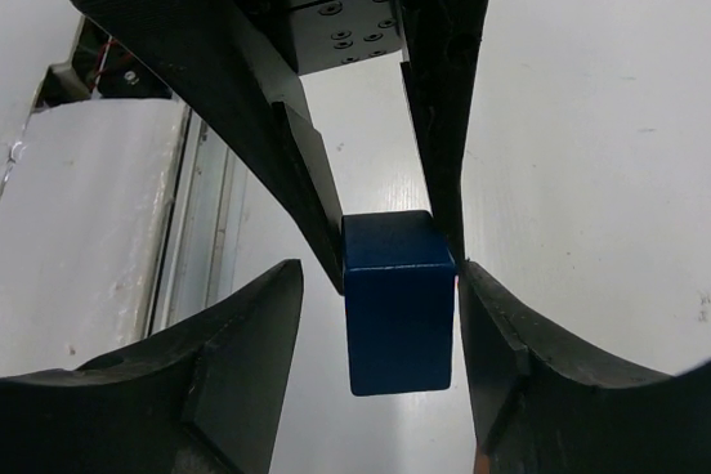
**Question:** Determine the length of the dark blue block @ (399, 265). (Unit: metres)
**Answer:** 0.054

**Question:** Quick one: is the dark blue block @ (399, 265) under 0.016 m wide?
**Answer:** no

